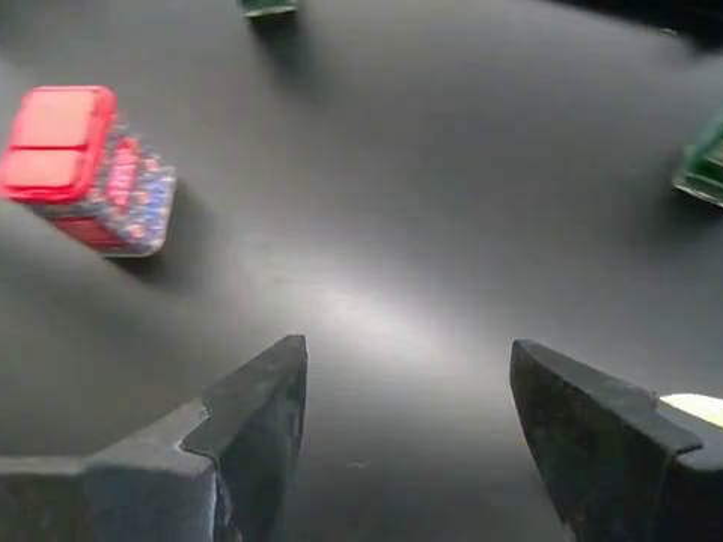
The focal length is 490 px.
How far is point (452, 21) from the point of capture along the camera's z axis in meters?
0.358

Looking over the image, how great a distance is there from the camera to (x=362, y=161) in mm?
323

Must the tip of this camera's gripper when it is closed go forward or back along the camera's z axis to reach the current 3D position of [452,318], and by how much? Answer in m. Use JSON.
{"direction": "forward", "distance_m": 0.171}

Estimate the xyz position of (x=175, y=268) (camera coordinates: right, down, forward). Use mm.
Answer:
(-117, -1, 309)

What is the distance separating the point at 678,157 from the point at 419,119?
16.4 centimetres

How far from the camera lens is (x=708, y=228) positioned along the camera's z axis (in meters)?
0.283

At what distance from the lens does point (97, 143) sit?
24.8 centimetres

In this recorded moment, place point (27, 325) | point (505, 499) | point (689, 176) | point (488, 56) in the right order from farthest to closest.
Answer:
point (488, 56) > point (27, 325) > point (689, 176) > point (505, 499)

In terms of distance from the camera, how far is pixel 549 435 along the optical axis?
0.087 m

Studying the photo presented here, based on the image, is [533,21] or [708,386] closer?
[708,386]

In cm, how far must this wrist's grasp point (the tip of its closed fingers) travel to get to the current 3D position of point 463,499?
17.2

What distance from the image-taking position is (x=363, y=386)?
0.889 feet

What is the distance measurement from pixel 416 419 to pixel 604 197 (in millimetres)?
175

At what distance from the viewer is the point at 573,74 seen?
33.0 cm

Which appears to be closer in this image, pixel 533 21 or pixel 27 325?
pixel 27 325

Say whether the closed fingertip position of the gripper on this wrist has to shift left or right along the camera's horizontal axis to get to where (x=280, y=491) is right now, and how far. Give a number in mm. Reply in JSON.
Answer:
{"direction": "left", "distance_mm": 26}

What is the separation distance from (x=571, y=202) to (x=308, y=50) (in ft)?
0.711

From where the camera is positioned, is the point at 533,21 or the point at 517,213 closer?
the point at 517,213

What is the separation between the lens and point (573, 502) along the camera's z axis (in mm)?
80

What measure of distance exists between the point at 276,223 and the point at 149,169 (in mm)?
84

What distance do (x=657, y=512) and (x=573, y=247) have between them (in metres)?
0.247

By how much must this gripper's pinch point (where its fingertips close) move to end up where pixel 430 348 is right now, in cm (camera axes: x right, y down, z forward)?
(2.7, 2.4, 16.6)

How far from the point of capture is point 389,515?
0.808 feet

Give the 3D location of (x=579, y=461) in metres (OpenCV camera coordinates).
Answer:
(0.035, 0.031, 0.078)

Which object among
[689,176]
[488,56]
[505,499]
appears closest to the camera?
[505,499]

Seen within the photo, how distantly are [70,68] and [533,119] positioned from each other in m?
0.349

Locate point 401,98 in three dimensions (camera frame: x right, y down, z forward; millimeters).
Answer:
(28, -119, 338)
